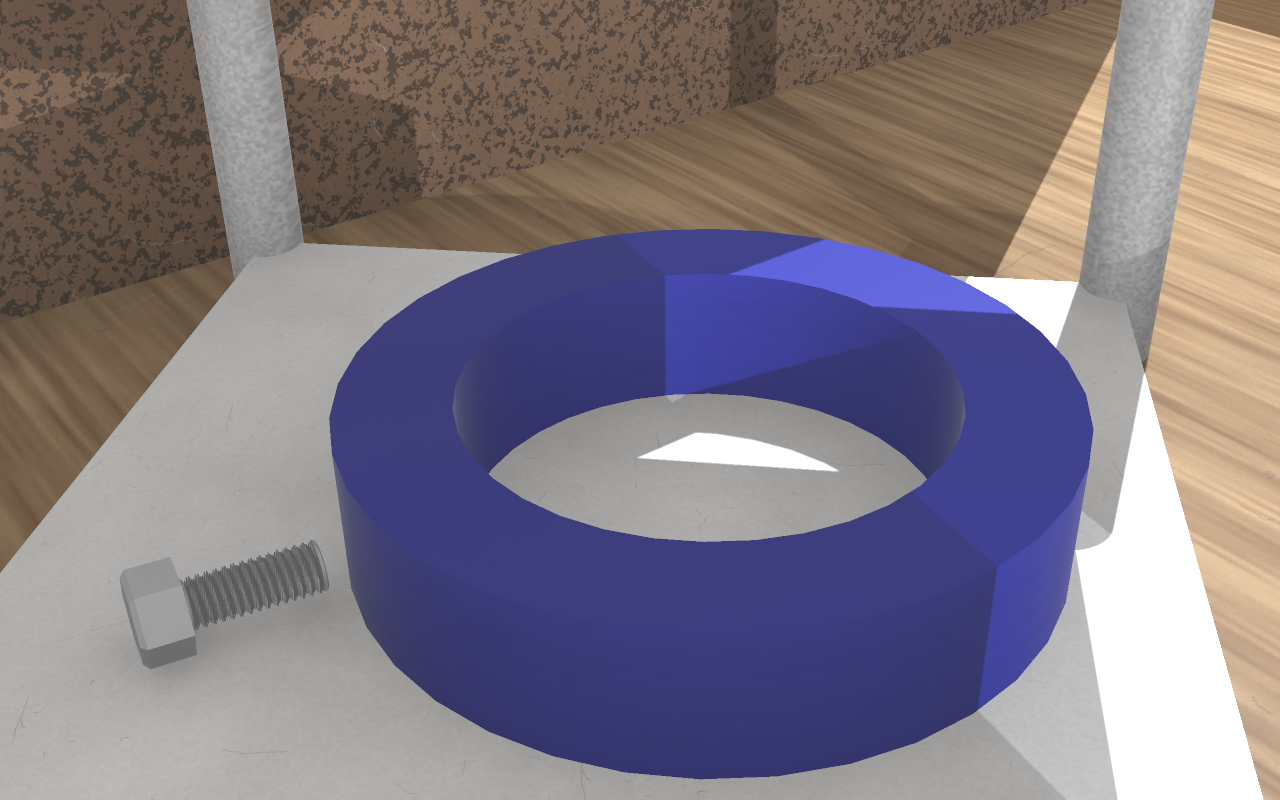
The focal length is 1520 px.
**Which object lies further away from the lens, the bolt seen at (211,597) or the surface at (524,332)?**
The surface at (524,332).

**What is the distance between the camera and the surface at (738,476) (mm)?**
250 millimeters.

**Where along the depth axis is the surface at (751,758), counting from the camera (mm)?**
191 millimeters.

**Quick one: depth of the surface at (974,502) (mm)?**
202 millimeters.

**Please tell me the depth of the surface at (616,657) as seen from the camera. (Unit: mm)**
184 millimeters.

